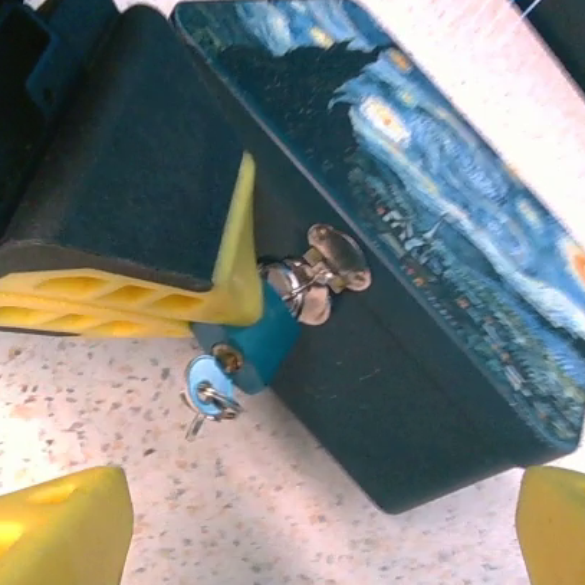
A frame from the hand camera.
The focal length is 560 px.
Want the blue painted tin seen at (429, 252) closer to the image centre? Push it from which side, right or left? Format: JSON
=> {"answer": "right"}
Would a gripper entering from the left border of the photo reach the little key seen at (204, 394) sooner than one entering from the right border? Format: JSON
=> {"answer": "yes"}
